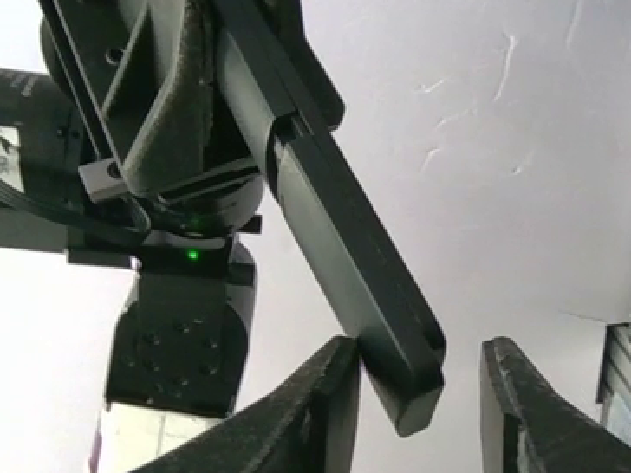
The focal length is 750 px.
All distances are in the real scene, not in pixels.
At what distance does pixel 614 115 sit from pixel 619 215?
0.101 m

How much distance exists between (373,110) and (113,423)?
0.394m

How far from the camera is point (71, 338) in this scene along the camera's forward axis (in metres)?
0.751

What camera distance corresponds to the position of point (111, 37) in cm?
23.5

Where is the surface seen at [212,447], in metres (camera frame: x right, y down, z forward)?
(-0.012, 0.025, 0.091)

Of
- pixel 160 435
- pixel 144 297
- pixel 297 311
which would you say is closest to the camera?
pixel 144 297

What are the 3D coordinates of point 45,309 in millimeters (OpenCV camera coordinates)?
(-241, 67, 740)

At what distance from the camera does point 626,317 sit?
0.724 meters

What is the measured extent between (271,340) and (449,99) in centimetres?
28.3

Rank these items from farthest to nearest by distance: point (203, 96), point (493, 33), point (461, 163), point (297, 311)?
point (297, 311), point (461, 163), point (493, 33), point (203, 96)

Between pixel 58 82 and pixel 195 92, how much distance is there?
0.477ft

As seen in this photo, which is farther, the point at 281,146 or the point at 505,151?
the point at 505,151

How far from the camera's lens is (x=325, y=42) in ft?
2.112

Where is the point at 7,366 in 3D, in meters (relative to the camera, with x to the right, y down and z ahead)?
(-0.282, 0.123, 0.760)

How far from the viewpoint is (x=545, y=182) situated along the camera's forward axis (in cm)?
68.7

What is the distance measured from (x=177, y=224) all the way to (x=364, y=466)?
0.544 metres

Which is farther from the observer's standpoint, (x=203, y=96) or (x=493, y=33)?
(x=493, y=33)

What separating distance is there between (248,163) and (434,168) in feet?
1.513

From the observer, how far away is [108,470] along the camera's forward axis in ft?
1.168

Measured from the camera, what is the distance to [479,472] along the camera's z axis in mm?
806

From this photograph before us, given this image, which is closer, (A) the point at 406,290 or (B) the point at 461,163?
(A) the point at 406,290

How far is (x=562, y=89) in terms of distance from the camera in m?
0.655

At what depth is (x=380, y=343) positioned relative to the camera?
0.453 ft
